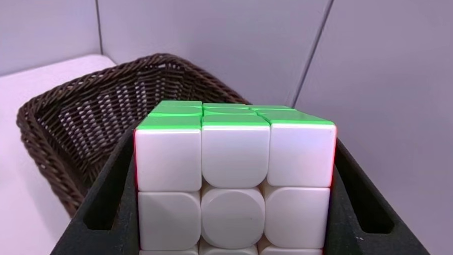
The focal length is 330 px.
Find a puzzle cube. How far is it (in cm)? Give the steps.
Position in the image: (232, 206)
Edge pixels: (200, 216), (264, 219)
Size in the image = sqrt((264 - 200)**2 + (219 - 216)**2) = 64 px
True size ~ 2.0 cm
Distance from the camera = focal length * true size / size in the image = 330 * 2.0 / 64 = 10.3 cm
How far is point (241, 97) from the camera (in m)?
0.36
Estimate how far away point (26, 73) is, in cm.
55.7
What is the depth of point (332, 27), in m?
0.25
